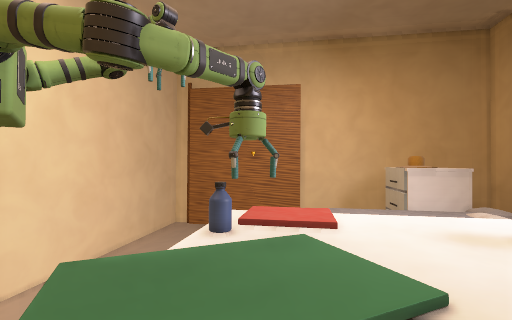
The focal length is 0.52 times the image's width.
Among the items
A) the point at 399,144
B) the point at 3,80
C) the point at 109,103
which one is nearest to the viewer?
the point at 3,80

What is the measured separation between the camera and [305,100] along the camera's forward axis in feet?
12.583

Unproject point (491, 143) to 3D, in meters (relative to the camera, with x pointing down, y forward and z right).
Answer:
(-0.206, 3.431, 2.935)

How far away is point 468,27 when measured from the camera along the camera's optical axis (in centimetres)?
344.0

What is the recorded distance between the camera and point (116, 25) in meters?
0.386

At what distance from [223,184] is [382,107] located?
355.9 cm

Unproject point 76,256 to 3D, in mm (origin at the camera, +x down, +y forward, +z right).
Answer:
(815, 2326, -1517)

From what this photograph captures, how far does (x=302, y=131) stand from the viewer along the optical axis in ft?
12.587

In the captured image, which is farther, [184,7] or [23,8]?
[184,7]

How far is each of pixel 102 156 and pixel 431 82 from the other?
156.53 inches

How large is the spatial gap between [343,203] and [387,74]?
5.961 feet

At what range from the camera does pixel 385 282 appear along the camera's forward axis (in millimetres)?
352

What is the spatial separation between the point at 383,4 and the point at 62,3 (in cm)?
303.4

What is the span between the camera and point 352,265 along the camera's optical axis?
0.410 m

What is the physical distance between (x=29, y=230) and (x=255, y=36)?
3221 mm

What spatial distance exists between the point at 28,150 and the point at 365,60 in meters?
3.767

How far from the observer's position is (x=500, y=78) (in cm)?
327.9

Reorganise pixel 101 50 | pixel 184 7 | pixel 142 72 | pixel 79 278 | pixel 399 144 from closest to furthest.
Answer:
pixel 79 278, pixel 101 50, pixel 184 7, pixel 142 72, pixel 399 144

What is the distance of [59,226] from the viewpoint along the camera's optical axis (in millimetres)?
2162

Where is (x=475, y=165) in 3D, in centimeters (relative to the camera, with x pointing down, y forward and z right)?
(6.9, 347.1, 276.7)

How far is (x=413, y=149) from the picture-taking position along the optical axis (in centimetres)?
359.4

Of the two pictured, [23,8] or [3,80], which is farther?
[3,80]

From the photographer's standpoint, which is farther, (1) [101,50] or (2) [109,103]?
(2) [109,103]
